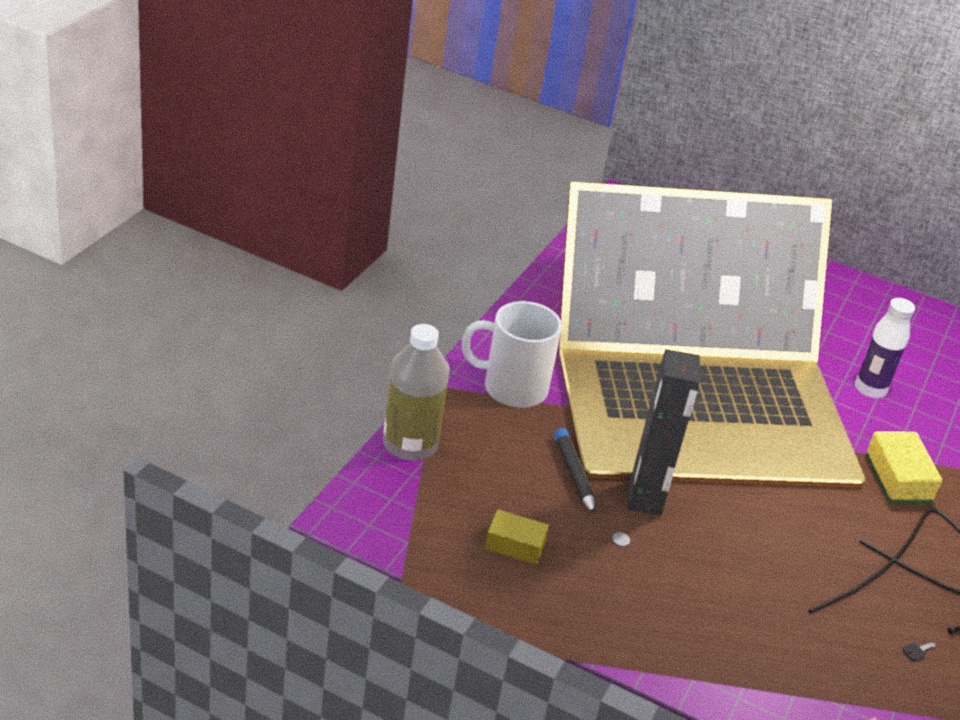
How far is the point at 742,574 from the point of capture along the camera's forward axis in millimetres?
1575

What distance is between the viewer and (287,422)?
2.614m

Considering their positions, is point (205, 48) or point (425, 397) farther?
point (205, 48)

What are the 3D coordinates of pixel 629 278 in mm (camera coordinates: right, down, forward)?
(194, -106, 1838)

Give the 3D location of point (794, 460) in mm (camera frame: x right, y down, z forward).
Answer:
(382, 122, 1720)

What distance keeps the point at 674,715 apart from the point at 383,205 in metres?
2.033

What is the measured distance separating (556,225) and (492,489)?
1696mm

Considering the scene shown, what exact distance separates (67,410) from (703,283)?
4.183 ft

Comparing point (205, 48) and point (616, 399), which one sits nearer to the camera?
point (616, 399)

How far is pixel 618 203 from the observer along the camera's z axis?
1825 millimetres

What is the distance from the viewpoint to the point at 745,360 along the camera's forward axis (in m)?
1.867

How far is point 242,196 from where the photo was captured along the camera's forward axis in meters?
2.936

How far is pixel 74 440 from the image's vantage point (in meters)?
2.506

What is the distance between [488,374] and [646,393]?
20.3 cm

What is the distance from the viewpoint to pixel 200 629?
1.259m

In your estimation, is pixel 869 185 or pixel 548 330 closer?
pixel 548 330

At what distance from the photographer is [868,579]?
5.208 feet
